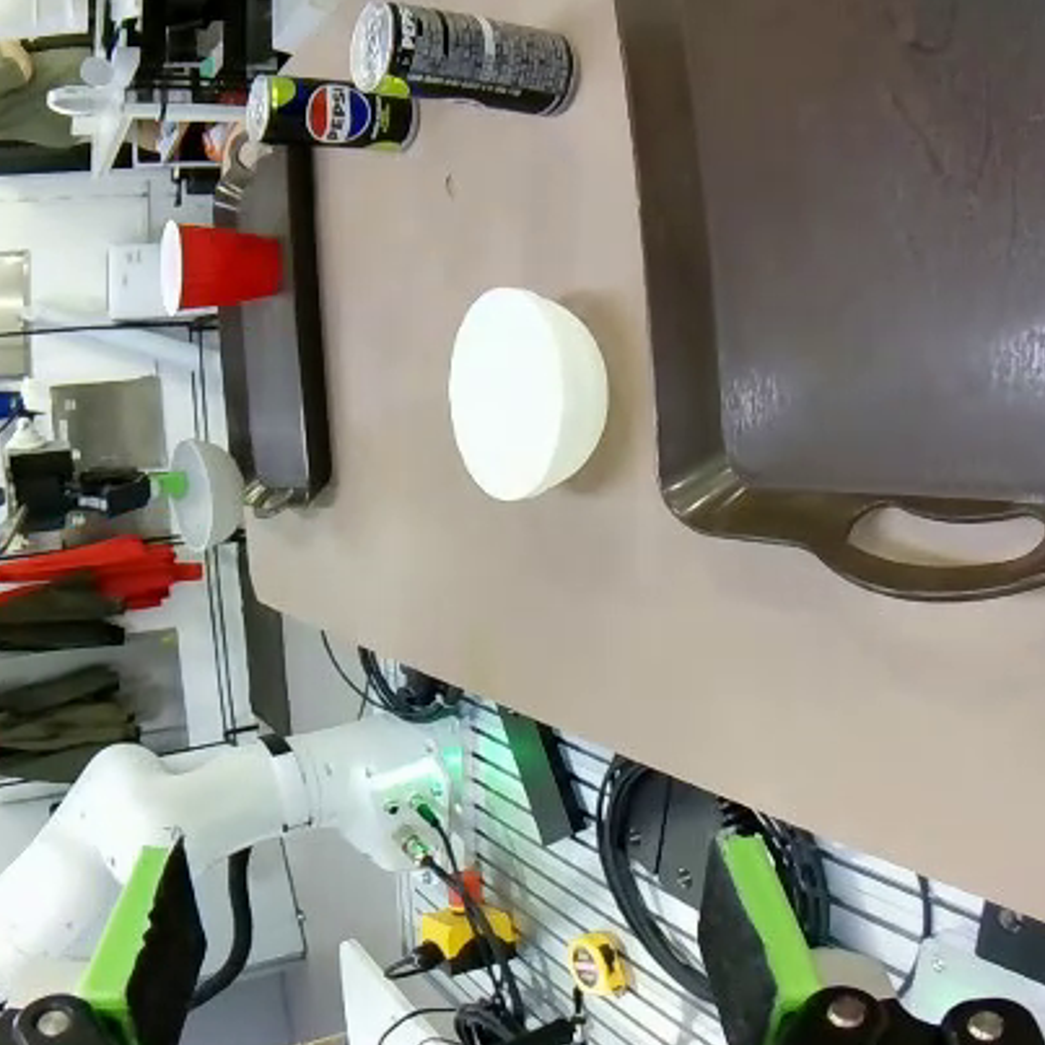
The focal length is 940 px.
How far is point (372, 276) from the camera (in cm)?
73.4
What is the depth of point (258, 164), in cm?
93.1
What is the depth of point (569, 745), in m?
0.844
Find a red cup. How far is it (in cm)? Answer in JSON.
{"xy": [211, 265], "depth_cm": 86.5}
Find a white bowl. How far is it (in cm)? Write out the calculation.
Location: (530, 369)
Opposite edges: (528, 291), (528, 496)
Apparent size = 496 - 291 = 205 px
Physical size ≈ 10.4 cm
Distance from the camera = focal length * physical size / apparent size = 940 * 10.4 / 205 = 47.7 cm
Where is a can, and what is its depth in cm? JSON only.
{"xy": [478, 58], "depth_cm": 43.0}
